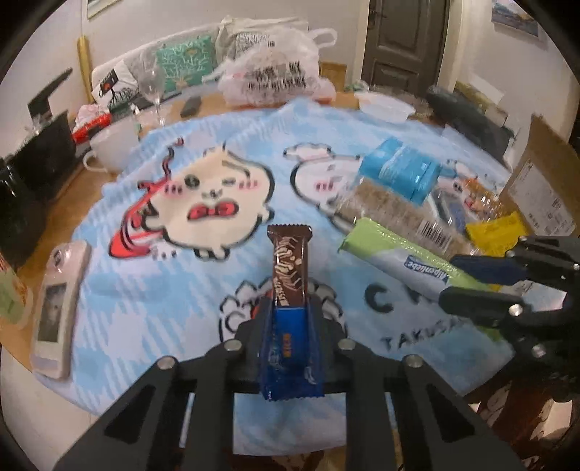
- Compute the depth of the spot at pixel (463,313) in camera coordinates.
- I'd estimate 9.8cm.
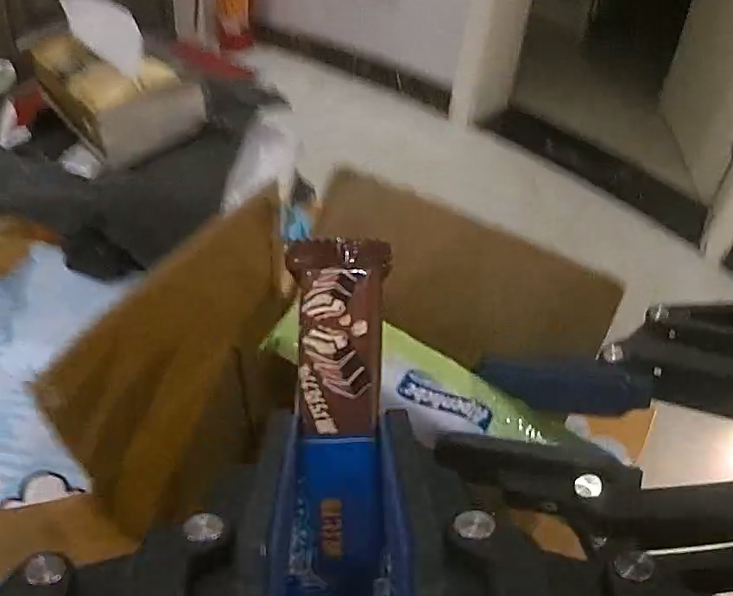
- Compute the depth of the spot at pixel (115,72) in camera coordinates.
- I'd estimate 36.1cm.
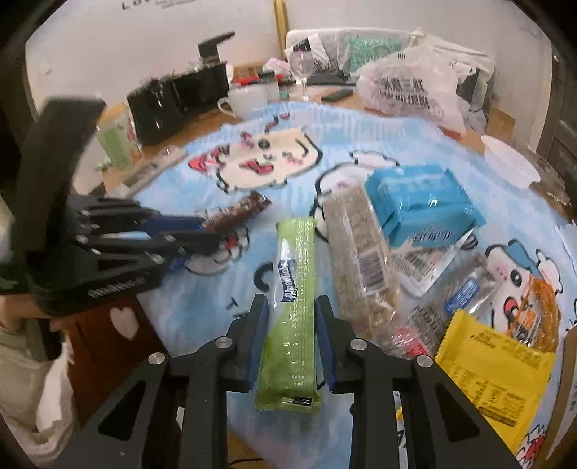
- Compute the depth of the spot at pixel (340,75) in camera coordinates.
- I'd estimate 125.6cm.
